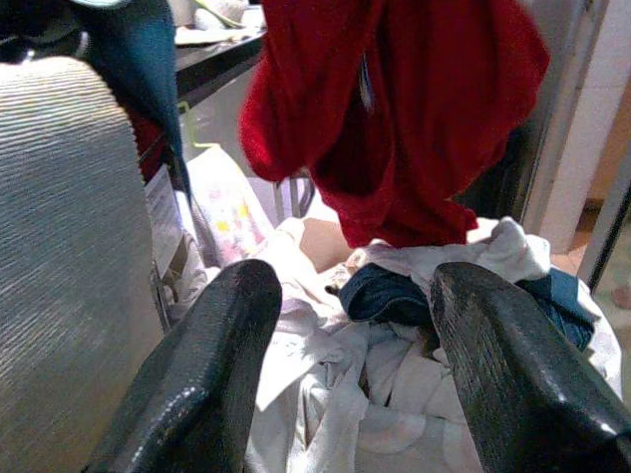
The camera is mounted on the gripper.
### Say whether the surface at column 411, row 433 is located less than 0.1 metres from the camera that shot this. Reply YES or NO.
NO

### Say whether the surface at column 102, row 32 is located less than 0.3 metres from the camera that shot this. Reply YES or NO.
YES

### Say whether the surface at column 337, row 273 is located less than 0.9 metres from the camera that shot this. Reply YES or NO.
YES

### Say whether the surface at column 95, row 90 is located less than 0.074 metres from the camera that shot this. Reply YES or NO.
NO

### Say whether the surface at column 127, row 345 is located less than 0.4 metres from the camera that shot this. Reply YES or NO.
YES

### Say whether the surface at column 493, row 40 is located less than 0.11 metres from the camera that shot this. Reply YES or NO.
NO

